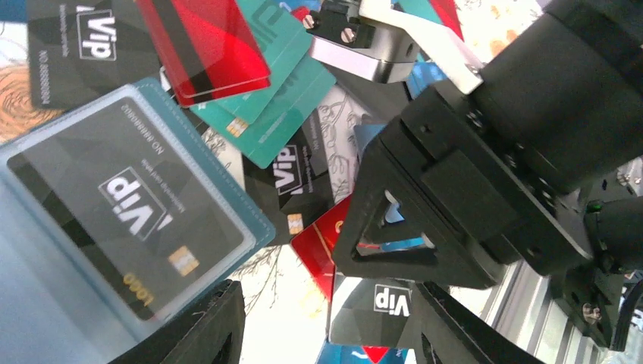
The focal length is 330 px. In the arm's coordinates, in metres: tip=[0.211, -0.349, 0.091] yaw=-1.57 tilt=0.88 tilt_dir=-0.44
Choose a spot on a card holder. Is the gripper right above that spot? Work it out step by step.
Card holder: pixel (228, 199)
Going straight down, the gripper lands at: (253, 298)
Gap right in the image ~ -0.020 m
Gap up in the image ~ 0.045 m
Image right, in the arm's axes = (cos(yaw), sin(yaw)) = (cos(-1.57), sin(-1.57)) = (0.001, -1.000)
Image up, in the arm's axes = (-sin(yaw), cos(yaw)) = (1.000, 0.001)
Move = gap right * image right + gap up * image up = -0.020 * (0.001, -1.000) + 0.045 * (1.000, 0.001) = (0.045, 0.020) m
Goal = tip + move = (0.211, -0.349) + (0.045, 0.020) = (0.256, -0.329) m
Distance to move = sqrt(0.045**2 + 0.020**2) = 0.049 m
Lined up (within 0.02 m)? 0.049 >= 0.02, so no
